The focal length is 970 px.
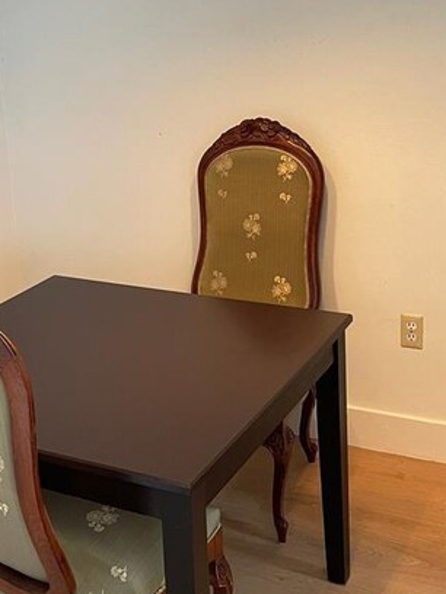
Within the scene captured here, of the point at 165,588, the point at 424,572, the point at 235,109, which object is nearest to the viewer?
the point at 165,588

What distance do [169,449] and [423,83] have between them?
1.59 m

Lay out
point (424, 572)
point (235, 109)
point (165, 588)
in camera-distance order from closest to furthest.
point (165, 588) < point (424, 572) < point (235, 109)

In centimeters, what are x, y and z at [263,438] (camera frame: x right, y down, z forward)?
(8, 30, 210)

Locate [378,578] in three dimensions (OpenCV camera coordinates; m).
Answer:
(0.41, 0.74, 2.73)

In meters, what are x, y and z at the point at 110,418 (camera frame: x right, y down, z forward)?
(-0.23, 0.25, 2.01)

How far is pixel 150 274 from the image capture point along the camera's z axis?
3601 mm

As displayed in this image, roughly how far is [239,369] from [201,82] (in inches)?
54.1

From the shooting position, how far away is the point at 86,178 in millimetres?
3578

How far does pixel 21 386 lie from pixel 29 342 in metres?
0.78

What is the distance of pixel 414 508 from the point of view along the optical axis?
9.97 feet

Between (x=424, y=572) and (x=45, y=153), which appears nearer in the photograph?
(x=424, y=572)

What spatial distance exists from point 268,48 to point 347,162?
0.45 meters

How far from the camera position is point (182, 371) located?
2.22m

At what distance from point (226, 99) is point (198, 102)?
105 mm

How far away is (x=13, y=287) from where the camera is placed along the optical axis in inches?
151

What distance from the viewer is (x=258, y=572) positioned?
2758 mm

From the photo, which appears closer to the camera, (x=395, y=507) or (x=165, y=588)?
(x=165, y=588)

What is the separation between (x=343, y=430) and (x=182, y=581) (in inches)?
33.1

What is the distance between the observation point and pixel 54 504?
84.0 inches

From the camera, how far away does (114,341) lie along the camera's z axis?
7.85 feet

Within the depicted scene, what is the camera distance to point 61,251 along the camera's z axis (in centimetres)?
373

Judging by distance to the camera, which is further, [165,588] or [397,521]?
[397,521]
